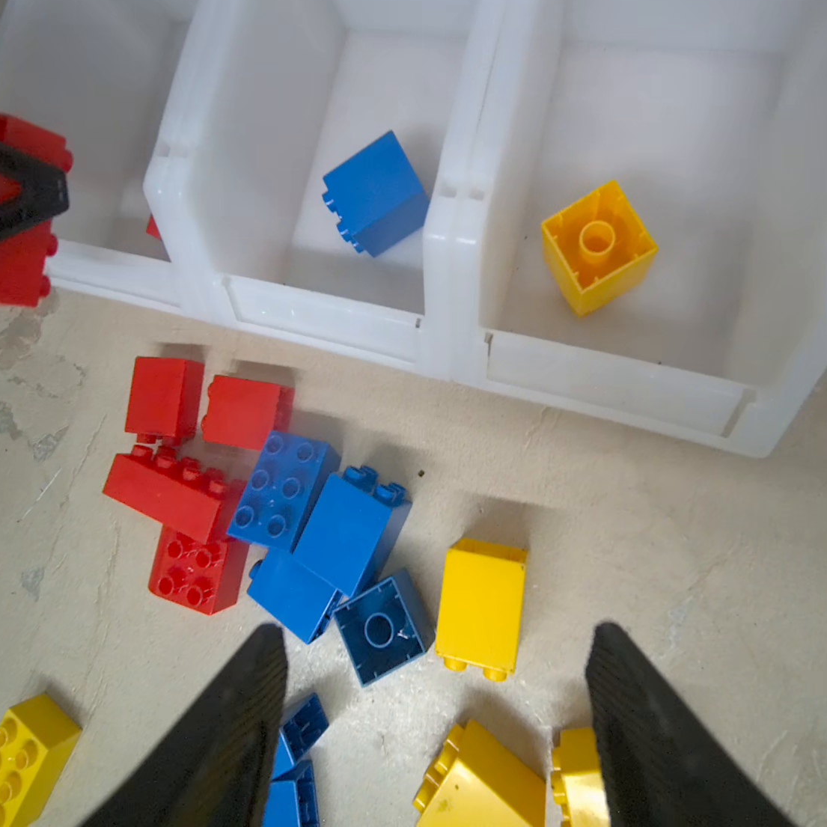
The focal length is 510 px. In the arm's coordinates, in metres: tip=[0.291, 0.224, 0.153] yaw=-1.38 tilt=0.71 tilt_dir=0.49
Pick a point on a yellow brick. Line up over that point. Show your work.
Yellow brick: at (483, 585)
Going straight down, the gripper lands at: (501, 566)
Gap right in the image: about -0.007 m
Gap up in the image: about -0.007 m
Image right, in the arm's axes = (cos(yaw), sin(yaw)) = (cos(-1.38), sin(-1.38)) = (0.190, -0.982)
Image up, in the arm's axes = (-sin(yaw), cos(yaw)) = (0.982, 0.190)
Move = gap right * image right + gap up * image up = -0.007 * (0.190, -0.982) + (-0.007) * (0.982, 0.190) = (-0.008, 0.006) m
Goal = tip + move = (0.291, 0.224) + (-0.008, 0.006) = (0.283, 0.230) m
Distance to move = sqrt((-0.008)^2 + 0.006^2) = 0.010 m
Lined up already (within 0.02 m)? 0.010 < 0.02, so yes
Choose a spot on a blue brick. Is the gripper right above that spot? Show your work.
Blue brick: at (383, 623)
Going straight down, the gripper lands at: (501, 566)
Gap right in the image: about -0.054 m
Gap up in the image: about -0.026 m
Image right, in the arm's axes = (cos(yaw), sin(yaw)) = (cos(-1.38), sin(-1.38)) = (0.190, -0.982)
Image up, in the arm's axes = (-sin(yaw), cos(yaw)) = (0.982, 0.190)
Move = gap right * image right + gap up * image up = -0.054 * (0.190, -0.982) + (-0.026) * (0.982, 0.190) = (-0.036, 0.048) m
Goal = tip + move = (0.291, 0.224) + (-0.036, 0.048) = (0.255, 0.272) m
Distance to move = sqrt((-0.036)^2 + 0.048^2) = 0.060 m
Lined up (within 0.02 m)? 0.060 >= 0.02, so no
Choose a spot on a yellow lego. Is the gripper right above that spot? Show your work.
Yellow lego: at (19, 768)
Going straight down, the gripper lands at: (501, 566)
Gap right in the image: about -0.238 m
Gap up in the image: about -0.097 m
Image right, in the arm's axes = (cos(yaw), sin(yaw)) = (cos(-1.38), sin(-1.38)) = (0.190, -0.982)
Image up, in the arm's axes = (-sin(yaw), cos(yaw)) = (0.982, 0.190)
Move = gap right * image right + gap up * image up = -0.238 * (0.190, -0.982) + (-0.097) * (0.982, 0.190) = (-0.140, 0.215) m
Goal = tip + move = (0.291, 0.224) + (-0.140, 0.215) = (0.151, 0.439) m
Distance to move = sqrt((-0.140)^2 + 0.215^2) = 0.257 m
Lined up (within 0.02 m)? 0.257 >= 0.02, so no
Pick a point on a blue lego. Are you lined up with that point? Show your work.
Blue lego: at (373, 195)
Going straight down, the gripper lands at: (501, 566)
Gap right in the image: about -0.052 m
Gap up in the image: about 0.149 m
Image right, in the arm's axes = (cos(yaw), sin(yaw)) = (cos(-1.38), sin(-1.38)) = (0.190, -0.982)
Image up, in the arm's axes = (-sin(yaw), cos(yaw)) = (0.982, 0.190)
Move = gap right * image right + gap up * image up = -0.052 * (0.190, -0.982) + 0.149 * (0.982, 0.190) = (0.136, 0.079) m
Goal = tip + move = (0.291, 0.224) + (0.136, 0.079) = (0.427, 0.303) m
Distance to move = sqrt(0.136^2 + 0.079^2) = 0.157 m
Lined up (within 0.02 m)? 0.157 >= 0.02, so no
